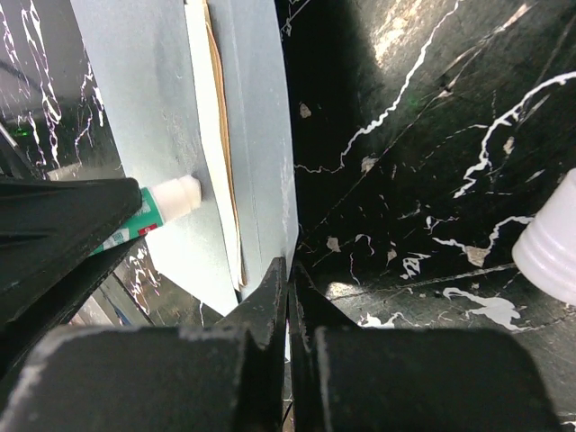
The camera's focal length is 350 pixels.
<question>fingertips to the green-and-white glue stick near (168, 200), forward component along the tool axis only, in cm?</question>
<answer>~2.6 centimetres.</answer>
<question>Camera view: the green-and-white glue stick near (168, 200) left or right of the gripper?</question>
<answer>Left.</answer>
